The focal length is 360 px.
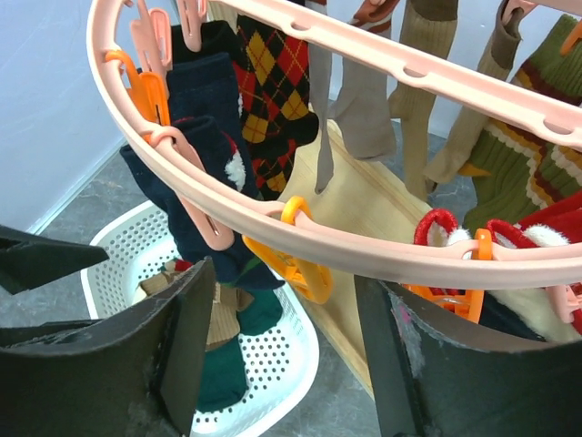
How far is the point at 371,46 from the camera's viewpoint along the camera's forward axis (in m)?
0.168

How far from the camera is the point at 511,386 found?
50 mm

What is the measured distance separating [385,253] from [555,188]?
11.23 inches

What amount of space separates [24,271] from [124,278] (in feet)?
0.991

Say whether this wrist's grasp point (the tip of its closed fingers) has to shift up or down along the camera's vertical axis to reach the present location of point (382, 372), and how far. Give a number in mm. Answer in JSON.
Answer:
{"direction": "down", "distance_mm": 26}

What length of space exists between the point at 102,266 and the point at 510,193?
55.3 centimetres

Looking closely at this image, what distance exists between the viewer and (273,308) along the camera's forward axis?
0.516 metres

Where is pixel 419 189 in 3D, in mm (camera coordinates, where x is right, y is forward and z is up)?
(191, 520, 43)

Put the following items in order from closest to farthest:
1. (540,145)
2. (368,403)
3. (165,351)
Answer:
(165,351) → (540,145) → (368,403)

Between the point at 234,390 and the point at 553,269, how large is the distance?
0.446m

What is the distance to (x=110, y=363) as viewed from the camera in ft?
0.205

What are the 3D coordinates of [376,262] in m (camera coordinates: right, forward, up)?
(0.028, 0.116, -0.014)

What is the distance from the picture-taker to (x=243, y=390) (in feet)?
1.547

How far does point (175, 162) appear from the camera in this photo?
0.137 meters

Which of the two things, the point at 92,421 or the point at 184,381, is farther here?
the point at 184,381

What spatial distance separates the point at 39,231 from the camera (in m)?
0.654

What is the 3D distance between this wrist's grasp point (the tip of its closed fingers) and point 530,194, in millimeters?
314

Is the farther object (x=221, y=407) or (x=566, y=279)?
(x=221, y=407)

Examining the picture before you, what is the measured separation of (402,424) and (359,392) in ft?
1.373

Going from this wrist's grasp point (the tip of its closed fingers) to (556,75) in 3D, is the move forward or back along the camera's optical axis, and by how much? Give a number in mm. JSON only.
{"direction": "forward", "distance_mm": 157}

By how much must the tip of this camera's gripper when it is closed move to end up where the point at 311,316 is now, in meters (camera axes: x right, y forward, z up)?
(0.033, 0.344, -0.113)

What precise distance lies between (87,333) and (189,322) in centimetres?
3.6

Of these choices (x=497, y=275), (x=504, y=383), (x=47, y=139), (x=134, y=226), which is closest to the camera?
(x=504, y=383)

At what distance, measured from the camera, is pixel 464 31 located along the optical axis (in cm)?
52.0

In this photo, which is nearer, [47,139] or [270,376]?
[270,376]

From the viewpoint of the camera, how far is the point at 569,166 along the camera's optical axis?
0.289 meters

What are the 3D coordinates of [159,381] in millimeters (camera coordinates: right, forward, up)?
(-31, 85, -39)
